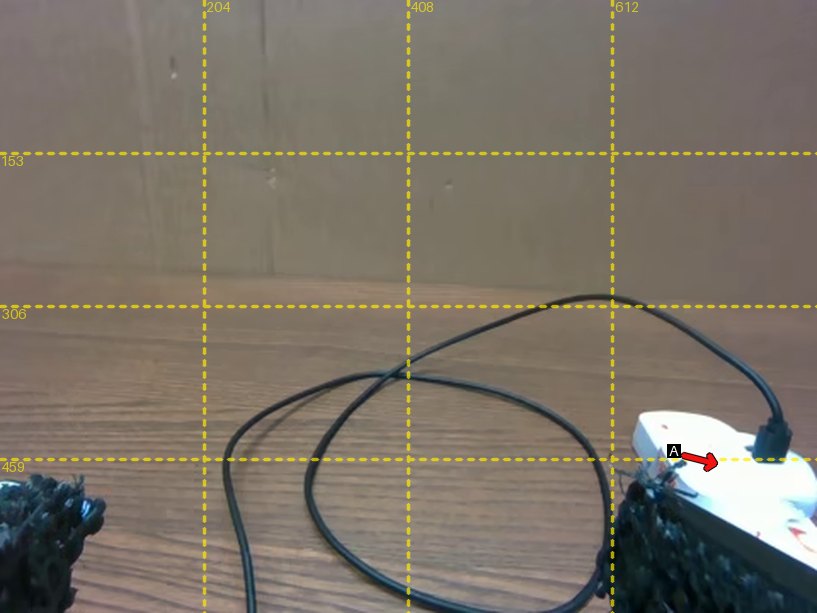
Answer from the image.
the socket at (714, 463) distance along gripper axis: 16 centimetres
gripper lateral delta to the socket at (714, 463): 19 centimetres to the right
